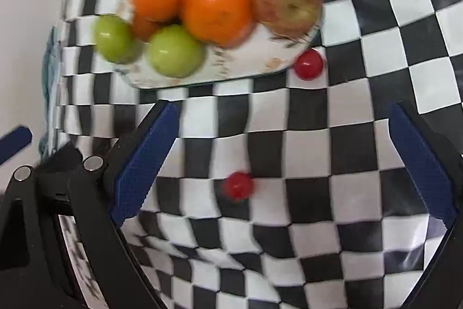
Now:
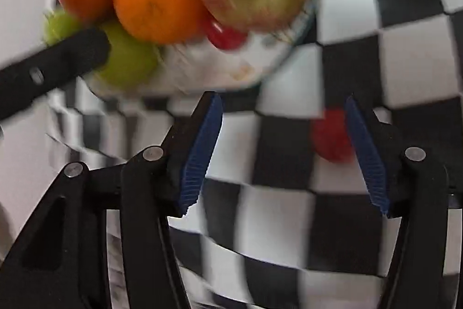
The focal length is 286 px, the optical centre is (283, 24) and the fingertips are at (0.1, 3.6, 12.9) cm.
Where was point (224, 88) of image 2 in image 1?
[261, 74]
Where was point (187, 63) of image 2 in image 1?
[225, 59]
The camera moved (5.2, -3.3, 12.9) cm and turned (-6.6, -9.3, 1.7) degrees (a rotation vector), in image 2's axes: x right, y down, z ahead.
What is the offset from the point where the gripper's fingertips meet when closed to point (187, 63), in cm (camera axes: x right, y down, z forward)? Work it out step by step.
In image 1: (225, 59)
Lens distortion: small
With the camera's turn undone = (225, 59) rotated by (6.6, 9.3, -1.7) degrees = (273, 26)
Shift in x = 273 - 187 = 86 px
Pixels from centre = 273 - 283 = -10 px
Depth = (focal length * move right - pixels from centre * move ahead) / shift = (286 * 5.2 - (-10) * 12.9) / 86 = (1487.2 - (-129)) / 86 = 1616.2 / 86 = 18.8 cm
Right of the camera: about -6.6 cm
Down from the camera: about 2.7 cm
From the fingertips = (right, down, depth) - fingertips = (-6.6, 2.7, 18.8) - (0.1, 3.6, 12.9) = (-6.7, -0.9, 5.9) cm
Would closing now pinch that exact spot? no
